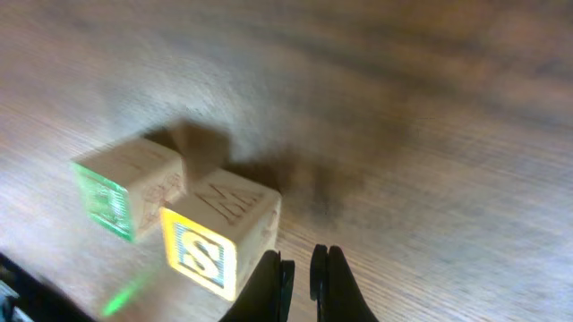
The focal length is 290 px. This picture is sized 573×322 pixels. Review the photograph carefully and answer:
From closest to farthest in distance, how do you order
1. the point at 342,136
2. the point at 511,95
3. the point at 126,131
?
the point at 511,95 < the point at 342,136 < the point at 126,131

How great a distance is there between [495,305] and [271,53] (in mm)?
105

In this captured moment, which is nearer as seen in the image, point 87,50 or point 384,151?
point 384,151

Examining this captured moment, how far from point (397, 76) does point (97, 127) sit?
15.1 cm

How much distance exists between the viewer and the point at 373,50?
0.077 meters

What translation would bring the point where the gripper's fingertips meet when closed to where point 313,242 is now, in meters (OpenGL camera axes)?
(0.012, 0.002, -0.019)

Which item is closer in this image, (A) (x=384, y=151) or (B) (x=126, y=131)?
(A) (x=384, y=151)

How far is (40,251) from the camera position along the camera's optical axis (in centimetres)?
29.3

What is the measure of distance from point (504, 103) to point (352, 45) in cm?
4.0

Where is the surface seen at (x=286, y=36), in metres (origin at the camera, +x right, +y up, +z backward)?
(0.001, 0.037, -0.086)

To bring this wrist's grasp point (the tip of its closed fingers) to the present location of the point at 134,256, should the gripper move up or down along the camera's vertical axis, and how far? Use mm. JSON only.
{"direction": "down", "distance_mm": 30}

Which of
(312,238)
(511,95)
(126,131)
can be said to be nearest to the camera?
(511,95)

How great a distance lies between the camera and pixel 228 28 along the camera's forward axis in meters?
0.094

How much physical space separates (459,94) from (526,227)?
0.040 metres

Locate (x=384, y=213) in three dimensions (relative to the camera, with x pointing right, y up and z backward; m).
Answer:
(0.033, -0.017, -0.095)

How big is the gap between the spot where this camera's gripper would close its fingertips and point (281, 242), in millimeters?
28

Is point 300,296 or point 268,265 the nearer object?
point 268,265

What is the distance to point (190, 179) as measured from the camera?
0.440 feet

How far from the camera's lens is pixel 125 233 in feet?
0.393

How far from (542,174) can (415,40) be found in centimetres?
4.5

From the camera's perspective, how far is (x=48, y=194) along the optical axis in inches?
8.74

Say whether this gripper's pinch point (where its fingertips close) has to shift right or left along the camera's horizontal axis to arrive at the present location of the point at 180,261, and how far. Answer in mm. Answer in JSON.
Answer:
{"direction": "left", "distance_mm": 38}

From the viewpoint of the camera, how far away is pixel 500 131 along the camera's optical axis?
0.232 ft

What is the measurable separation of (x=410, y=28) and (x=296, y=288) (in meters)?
0.111

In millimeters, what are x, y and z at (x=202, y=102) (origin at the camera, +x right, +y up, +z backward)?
(-31, 22, -112)

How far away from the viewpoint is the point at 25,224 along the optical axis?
281 millimetres

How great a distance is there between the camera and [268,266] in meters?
0.077
